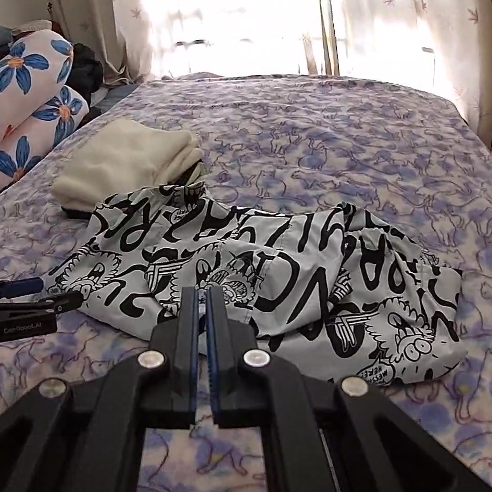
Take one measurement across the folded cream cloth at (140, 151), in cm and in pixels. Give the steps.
Real span ~ 35.4 cm
Opposite edges: (52, 184), (193, 132)
Span in pixels = sqrt((193 - 52)**2 + (184 - 132)**2) = 150 px
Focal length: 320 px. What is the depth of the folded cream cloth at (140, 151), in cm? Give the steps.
Distance = focal length * real span / span in pixels = 320 * 35.4 / 150 = 75.5 cm
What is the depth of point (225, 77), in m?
1.526
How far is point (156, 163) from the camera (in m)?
0.671
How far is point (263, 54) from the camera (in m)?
1.388
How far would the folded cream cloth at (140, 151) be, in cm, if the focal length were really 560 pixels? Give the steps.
Distance = focal length * real span / span in pixels = 560 * 35.4 / 150 = 132.2 cm
